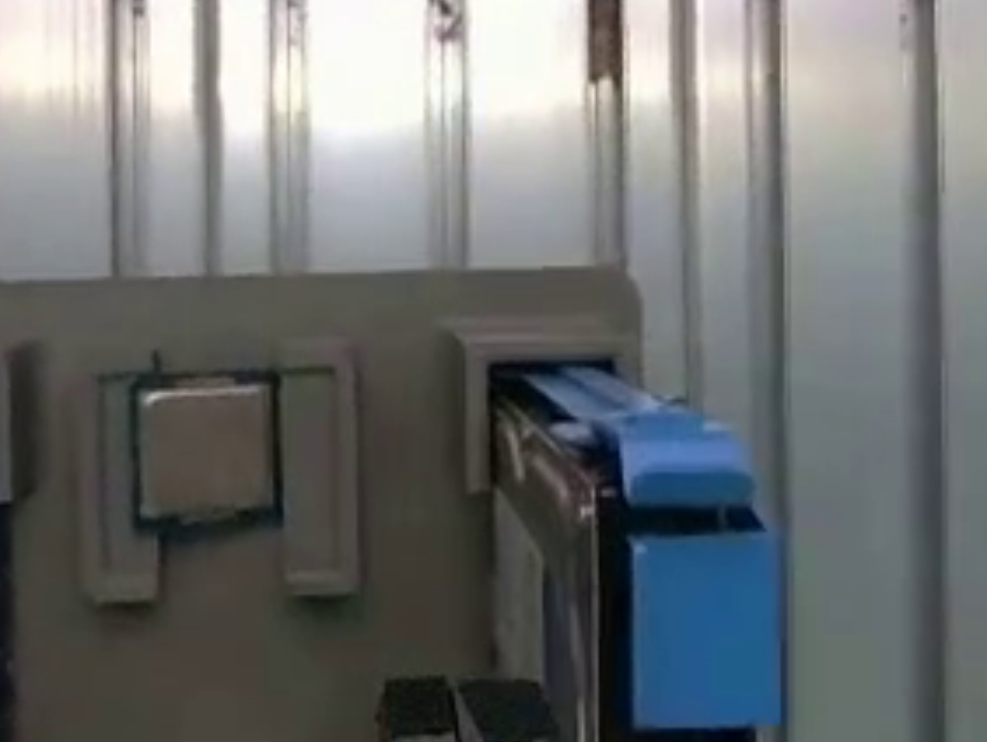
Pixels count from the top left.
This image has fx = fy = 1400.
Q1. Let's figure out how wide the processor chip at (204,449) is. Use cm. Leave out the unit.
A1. 3.2

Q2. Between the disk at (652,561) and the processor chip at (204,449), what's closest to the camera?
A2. disk

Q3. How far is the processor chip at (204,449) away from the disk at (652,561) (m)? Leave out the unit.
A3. 0.160

